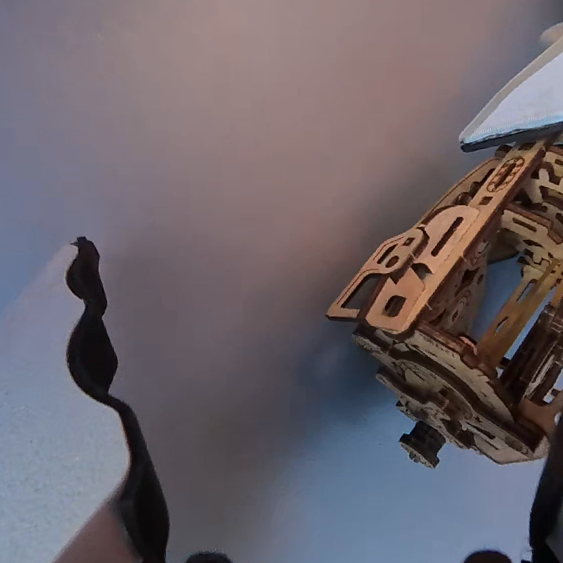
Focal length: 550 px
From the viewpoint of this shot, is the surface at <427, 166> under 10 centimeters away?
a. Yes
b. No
b. No
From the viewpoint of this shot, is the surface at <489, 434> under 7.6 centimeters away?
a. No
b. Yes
a. No
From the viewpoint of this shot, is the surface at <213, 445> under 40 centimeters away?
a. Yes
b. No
a. Yes
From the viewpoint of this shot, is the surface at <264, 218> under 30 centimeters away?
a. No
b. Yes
b. Yes
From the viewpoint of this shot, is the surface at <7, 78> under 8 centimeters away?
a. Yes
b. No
b. No
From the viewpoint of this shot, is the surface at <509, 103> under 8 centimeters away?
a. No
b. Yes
a. No
